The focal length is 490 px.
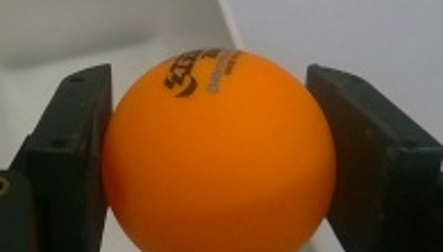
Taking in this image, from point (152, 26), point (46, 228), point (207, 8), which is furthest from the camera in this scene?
point (152, 26)

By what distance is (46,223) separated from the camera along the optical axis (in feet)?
0.248

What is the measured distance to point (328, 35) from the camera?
285 millimetres

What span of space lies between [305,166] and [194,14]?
0.127m

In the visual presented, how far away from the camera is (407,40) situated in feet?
0.957

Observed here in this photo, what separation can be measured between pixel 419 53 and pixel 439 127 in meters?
0.045

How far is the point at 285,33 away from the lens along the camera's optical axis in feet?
0.926

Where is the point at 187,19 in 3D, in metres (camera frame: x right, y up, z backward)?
(-0.015, 0.046, -0.209)

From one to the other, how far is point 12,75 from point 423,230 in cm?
21.8

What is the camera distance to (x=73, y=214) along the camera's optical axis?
0.075 m

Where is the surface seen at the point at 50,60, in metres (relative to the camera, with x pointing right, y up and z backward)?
(-0.090, 0.035, -0.250)

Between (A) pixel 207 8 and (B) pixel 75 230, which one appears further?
(A) pixel 207 8

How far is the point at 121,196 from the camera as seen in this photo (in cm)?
8.4

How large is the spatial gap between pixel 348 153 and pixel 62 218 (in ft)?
0.164

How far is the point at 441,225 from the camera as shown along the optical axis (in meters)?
0.078

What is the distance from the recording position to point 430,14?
0.983ft

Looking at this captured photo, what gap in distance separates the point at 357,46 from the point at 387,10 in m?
0.032

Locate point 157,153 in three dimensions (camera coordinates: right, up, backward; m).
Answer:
(-0.010, -0.004, -0.079)

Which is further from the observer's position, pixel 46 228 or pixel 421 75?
pixel 421 75

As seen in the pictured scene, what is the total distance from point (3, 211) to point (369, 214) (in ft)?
0.185

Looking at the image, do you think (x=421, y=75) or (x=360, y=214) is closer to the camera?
(x=360, y=214)

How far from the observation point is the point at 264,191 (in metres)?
0.079

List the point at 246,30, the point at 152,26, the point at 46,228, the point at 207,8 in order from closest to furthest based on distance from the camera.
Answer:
the point at 46,228, the point at 207,8, the point at 152,26, the point at 246,30
